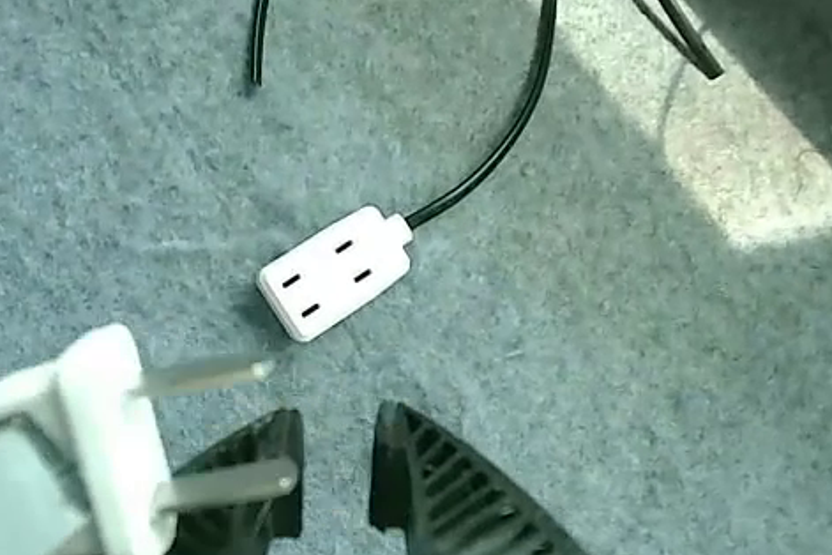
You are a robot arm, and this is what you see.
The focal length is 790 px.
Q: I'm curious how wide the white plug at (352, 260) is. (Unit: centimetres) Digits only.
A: 3.0
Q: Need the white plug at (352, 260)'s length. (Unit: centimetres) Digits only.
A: 5.7
